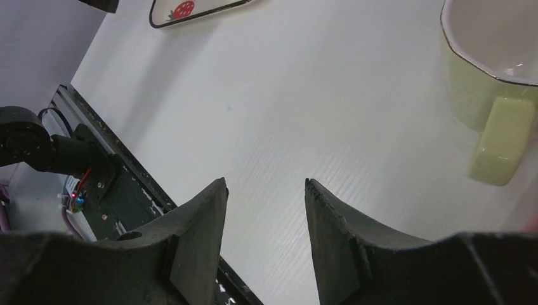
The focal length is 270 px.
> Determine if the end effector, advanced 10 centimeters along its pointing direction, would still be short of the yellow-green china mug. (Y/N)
N
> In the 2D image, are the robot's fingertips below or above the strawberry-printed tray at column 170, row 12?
Below
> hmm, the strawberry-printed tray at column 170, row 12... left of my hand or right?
Left
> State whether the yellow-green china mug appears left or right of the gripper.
Right
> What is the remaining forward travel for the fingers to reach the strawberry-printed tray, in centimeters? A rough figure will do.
40 centimeters
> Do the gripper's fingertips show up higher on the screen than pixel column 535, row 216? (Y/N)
Y
